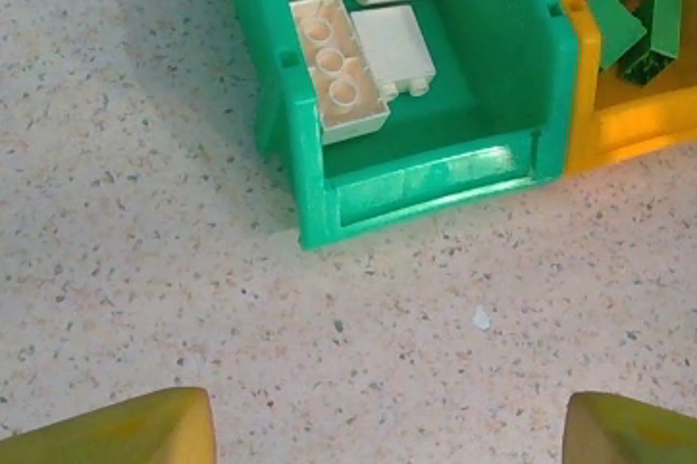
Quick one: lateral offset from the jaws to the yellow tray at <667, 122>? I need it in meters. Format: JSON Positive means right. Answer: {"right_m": 0.127}
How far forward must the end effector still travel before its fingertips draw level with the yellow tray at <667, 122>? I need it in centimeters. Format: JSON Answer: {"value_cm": 24.8}
